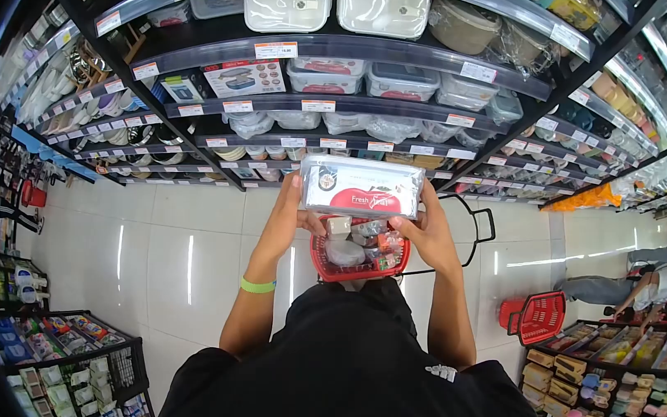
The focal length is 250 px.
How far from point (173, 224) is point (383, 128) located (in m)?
1.619

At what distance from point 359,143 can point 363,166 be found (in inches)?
23.85

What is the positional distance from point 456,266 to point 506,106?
0.633 metres

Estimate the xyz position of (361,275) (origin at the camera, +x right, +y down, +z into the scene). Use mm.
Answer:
(138, 335, 1238)

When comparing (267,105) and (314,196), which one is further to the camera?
(267,105)

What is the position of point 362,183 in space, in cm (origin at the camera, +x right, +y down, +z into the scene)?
(3.9, -3.4, 33.8)

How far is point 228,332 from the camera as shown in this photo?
0.371 metres

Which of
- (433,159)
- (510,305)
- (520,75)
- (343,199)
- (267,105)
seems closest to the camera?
(343,199)

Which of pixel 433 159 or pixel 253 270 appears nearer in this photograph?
pixel 253 270

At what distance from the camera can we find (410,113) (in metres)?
0.680

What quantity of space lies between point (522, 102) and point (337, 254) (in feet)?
3.291

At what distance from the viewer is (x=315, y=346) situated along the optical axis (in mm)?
381

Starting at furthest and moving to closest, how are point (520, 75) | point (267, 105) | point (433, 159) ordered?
1. point (433, 159)
2. point (267, 105)
3. point (520, 75)

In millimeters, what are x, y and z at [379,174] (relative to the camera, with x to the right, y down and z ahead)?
(62, -46, 339)

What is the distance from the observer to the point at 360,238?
1.283 m

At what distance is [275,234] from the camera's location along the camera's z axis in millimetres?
364

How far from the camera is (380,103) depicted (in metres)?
0.659

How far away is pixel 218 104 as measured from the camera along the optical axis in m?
0.688

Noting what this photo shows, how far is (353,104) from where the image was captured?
26.17 inches

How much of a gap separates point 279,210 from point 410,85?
0.496 meters

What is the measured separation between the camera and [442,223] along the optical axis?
1.157 ft

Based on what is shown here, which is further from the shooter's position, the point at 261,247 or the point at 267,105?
the point at 267,105

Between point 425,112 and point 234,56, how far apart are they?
54.3 cm
